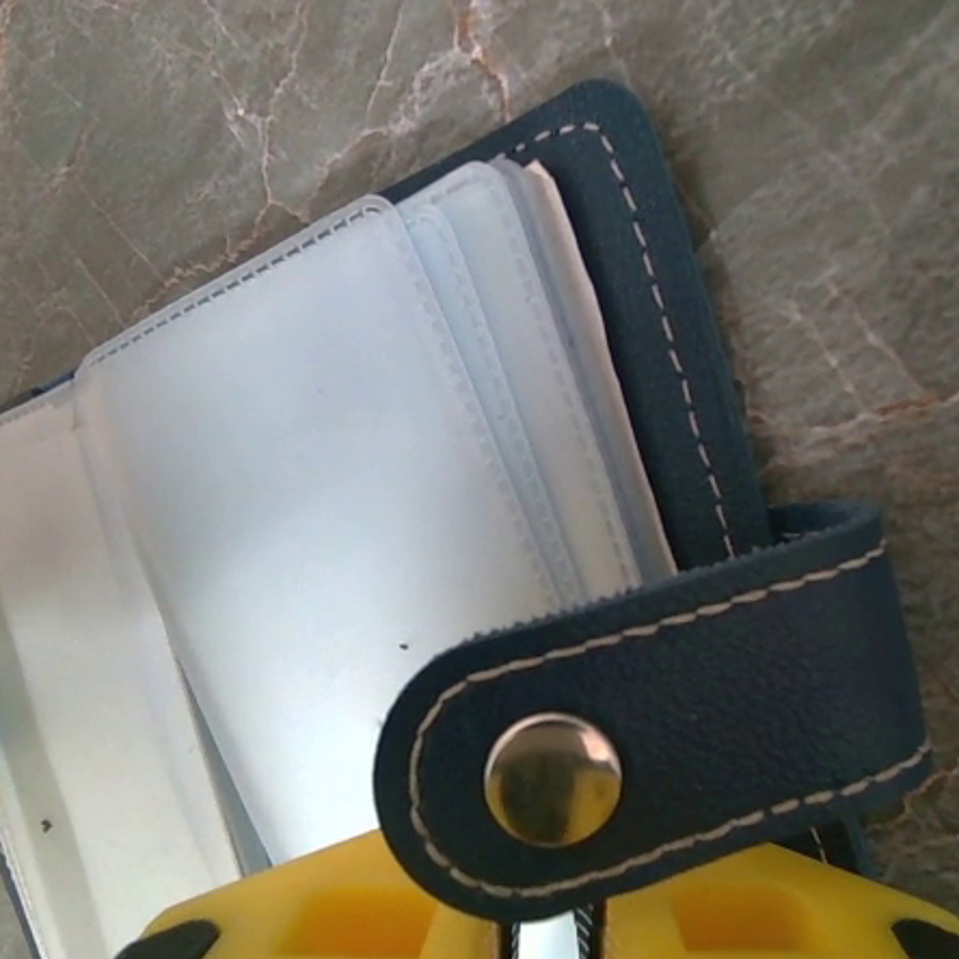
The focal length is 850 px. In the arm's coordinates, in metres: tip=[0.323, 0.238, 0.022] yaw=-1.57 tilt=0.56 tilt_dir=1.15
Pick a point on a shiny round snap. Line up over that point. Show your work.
Shiny round snap: pixel (554, 780)
Going straight down, the gripper lands at: (582, 799)
Error right in the picture ≈ 0.016 m (as if seen from straight overhead; perspective puts the point's pixel left of the landing spot)
Error up in the picture ≈ 0.024 m
Picture right, in the arm's axes = (cos(yaw), sin(yaw)) = (cos(-1.57), sin(-1.57)) = (0.001, -1.000)
Picture up, in the arm's axes = (-sin(yaw), cos(yaw)) = (1.000, 0.001)
Move = error right · picture right + error up · picture up = 0.016 · (0.001, -1.000) + 0.024 · (1.000, 0.001) = (0.024, -0.016) m
Target = tip + move = (0.323, 0.238) + (0.024, -0.016) = (0.347, 0.222) m
Length of the move = √(0.024² + (-0.016)²) = 0.029 m
Lined up before the move (within 0.02 m)? 0.029 ≥ 0.02, so no
